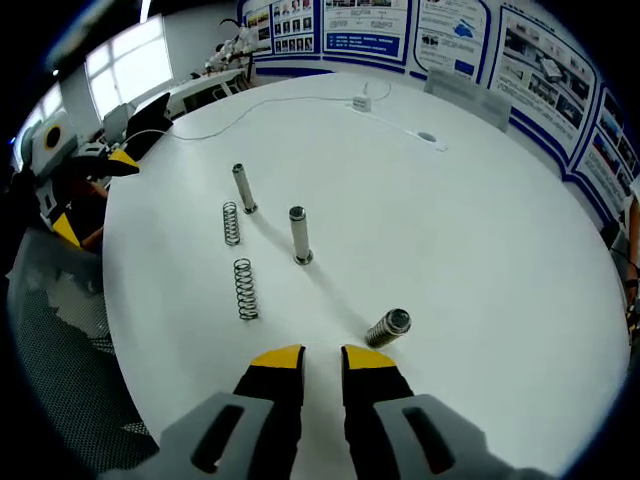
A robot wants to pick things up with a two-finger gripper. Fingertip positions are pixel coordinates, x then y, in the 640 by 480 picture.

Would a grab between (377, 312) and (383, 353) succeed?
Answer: Yes

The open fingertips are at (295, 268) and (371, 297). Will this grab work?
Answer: No

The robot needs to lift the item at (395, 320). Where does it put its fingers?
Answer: [[367, 309], [401, 353]]

